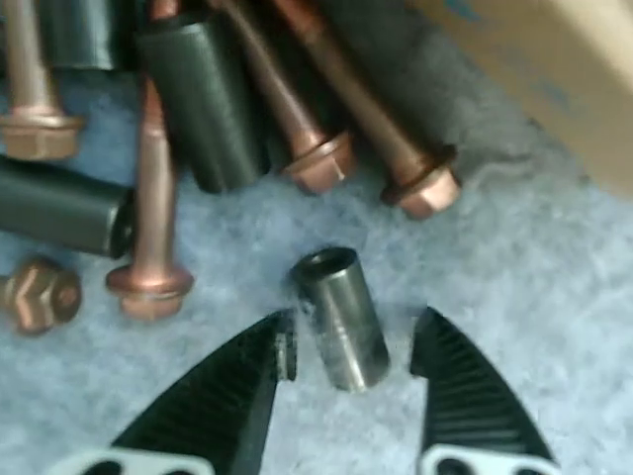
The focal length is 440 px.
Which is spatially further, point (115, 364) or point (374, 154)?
point (115, 364)

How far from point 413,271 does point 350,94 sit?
0.051 m

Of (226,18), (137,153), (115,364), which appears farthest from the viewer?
(115,364)

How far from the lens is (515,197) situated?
11.5cm

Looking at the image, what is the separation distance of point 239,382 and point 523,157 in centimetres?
8.6

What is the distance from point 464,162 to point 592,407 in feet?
0.294

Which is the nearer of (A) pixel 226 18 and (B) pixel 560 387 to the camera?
(A) pixel 226 18

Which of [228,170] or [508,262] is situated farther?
[508,262]

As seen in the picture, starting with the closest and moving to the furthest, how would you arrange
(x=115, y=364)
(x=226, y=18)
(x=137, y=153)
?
(x=226, y=18), (x=137, y=153), (x=115, y=364)

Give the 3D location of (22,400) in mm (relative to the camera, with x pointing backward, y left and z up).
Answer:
(-136, 93, -49)

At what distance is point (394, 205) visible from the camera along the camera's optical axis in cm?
10.4

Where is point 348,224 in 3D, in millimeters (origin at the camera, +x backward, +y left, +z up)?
(-117, -5, 4)

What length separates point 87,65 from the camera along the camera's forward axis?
8.9 centimetres

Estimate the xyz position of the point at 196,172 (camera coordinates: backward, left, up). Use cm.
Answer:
(-10.0, 2.9, 1.5)

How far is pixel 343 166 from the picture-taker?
0.098 metres

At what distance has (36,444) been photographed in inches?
5.59

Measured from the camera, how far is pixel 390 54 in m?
0.103

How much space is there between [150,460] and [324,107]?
8.0 centimetres

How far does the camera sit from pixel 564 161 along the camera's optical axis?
0.112 m

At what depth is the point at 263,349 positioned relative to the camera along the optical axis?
109 millimetres

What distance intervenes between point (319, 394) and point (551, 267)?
76 millimetres

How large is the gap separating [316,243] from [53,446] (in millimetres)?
109

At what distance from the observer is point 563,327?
0.128m
